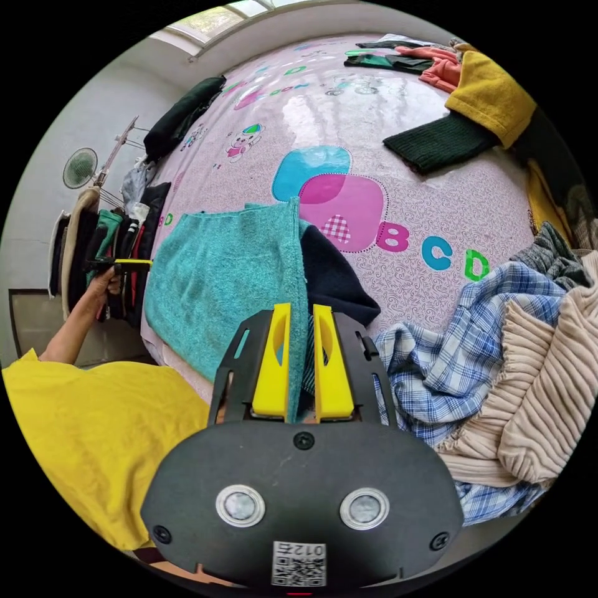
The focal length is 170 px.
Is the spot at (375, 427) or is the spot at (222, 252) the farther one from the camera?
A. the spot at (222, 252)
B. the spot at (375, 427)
A
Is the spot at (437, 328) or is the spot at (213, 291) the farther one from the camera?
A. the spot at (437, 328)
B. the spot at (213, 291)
B
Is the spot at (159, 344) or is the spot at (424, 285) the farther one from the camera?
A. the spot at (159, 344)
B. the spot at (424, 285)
A
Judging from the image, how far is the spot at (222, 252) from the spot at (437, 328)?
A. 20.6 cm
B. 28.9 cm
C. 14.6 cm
B
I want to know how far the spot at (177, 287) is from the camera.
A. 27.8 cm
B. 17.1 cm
A
